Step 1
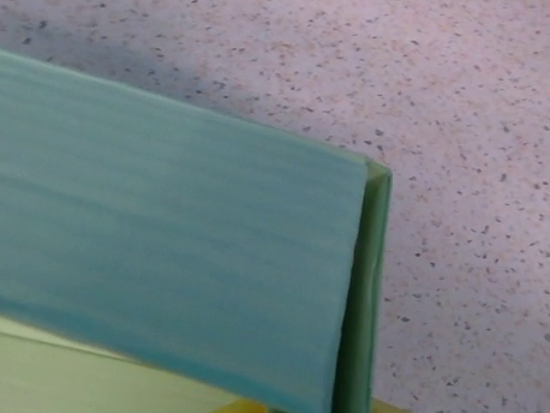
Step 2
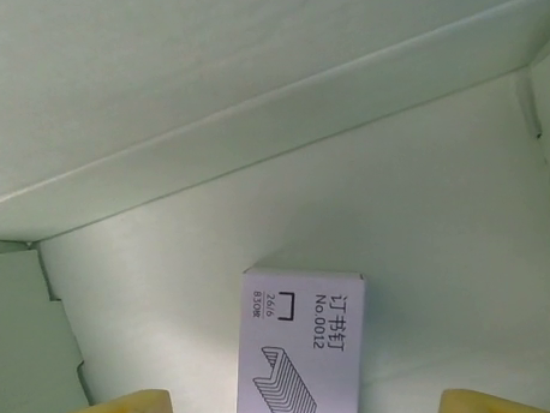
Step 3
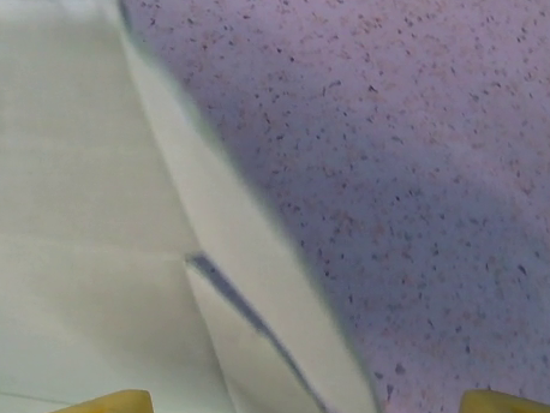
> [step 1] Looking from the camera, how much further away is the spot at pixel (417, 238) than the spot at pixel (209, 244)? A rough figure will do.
152 mm.
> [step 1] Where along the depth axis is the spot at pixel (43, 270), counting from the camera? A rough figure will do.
66 mm.
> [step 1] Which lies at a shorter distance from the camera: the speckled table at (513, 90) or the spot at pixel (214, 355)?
The spot at pixel (214, 355).
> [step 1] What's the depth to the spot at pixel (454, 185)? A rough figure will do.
239 mm.
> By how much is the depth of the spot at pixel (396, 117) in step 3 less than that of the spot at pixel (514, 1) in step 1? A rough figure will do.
76 mm.
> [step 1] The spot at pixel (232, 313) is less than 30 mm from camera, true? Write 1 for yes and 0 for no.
0
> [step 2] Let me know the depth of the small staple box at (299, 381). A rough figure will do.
111 mm.
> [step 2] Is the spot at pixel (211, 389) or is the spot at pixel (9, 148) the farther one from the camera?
The spot at pixel (211, 389).
